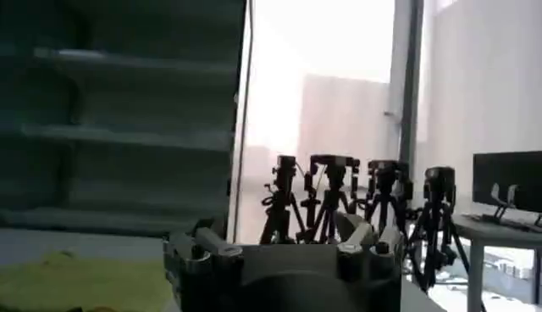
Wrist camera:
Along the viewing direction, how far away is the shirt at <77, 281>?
1.6 ft

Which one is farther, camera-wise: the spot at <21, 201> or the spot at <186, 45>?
the spot at <186, 45>

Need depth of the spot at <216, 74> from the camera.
4.1 ft

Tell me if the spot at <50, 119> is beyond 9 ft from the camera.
no

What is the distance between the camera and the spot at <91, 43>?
5.1 ft

